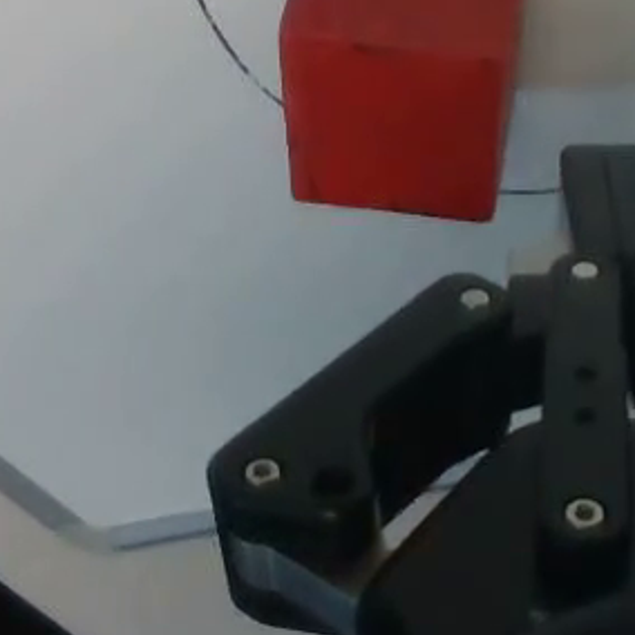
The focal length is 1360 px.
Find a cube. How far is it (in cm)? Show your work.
Location: (399, 52)
Opposite edges: (277, 44), (514, 73)
Size in the image = √((514 − 277)² + (73 − 44)²) = 239 px
Real size ≈ 4.9 cm
Distance = focal length × real size / size in the image = 1360 × 4.9 / 239 = 27.9 cm
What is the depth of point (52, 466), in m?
0.538
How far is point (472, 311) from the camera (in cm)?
18.2
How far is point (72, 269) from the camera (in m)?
0.436
